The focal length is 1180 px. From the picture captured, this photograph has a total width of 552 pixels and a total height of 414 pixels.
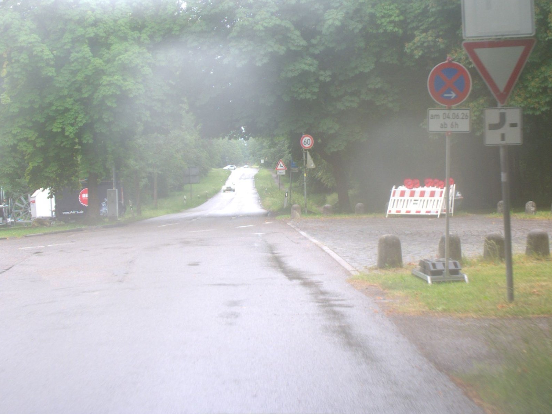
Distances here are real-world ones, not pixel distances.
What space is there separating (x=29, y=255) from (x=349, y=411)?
21273mm

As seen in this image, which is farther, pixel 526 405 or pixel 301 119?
pixel 301 119

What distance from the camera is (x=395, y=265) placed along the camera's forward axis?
18133 mm

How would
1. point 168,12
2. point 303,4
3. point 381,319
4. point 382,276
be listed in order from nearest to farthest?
point 381,319 → point 382,276 → point 303,4 → point 168,12

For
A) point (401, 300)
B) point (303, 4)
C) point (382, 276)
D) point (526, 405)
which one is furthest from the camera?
point (303, 4)

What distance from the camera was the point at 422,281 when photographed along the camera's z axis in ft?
53.0

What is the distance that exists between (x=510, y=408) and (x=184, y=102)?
46.0m

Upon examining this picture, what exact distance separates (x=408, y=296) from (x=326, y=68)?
3552cm

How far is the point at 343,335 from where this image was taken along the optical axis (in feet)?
37.1

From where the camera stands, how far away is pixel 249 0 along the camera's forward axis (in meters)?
51.2

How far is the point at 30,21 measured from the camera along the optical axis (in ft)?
168

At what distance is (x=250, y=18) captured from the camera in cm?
4974

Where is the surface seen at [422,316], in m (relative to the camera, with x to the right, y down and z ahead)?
(1.59, 1.19, 12.88)

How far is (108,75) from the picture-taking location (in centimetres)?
5018

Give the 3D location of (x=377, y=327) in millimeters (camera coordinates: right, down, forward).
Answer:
(1013, 1203, 11835)

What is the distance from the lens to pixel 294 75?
50268 millimetres

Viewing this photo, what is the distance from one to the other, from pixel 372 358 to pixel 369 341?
3.04 feet

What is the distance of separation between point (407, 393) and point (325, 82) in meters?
41.9

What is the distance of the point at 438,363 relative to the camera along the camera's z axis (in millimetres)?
9851

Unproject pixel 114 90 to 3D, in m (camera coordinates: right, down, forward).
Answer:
(-6.77, -4.82, 49.41)

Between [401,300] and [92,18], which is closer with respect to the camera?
[401,300]

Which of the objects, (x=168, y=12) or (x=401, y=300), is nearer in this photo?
(x=401, y=300)

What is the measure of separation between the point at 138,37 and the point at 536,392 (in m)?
45.7
